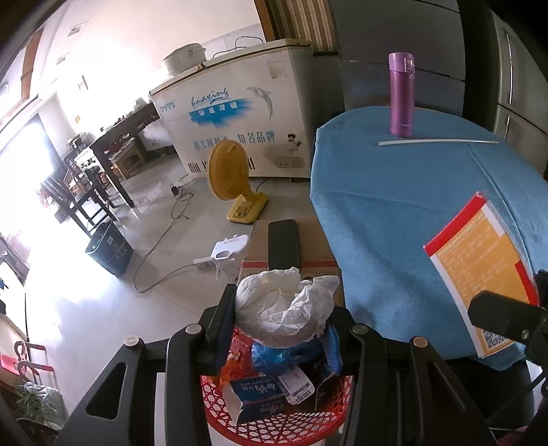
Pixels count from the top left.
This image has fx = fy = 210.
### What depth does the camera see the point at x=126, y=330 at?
Estimated at 914 millimetres.

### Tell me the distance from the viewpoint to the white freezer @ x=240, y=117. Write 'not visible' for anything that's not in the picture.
I'd say 1072 millimetres.

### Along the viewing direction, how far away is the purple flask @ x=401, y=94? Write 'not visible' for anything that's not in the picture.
The depth is 337 millimetres.

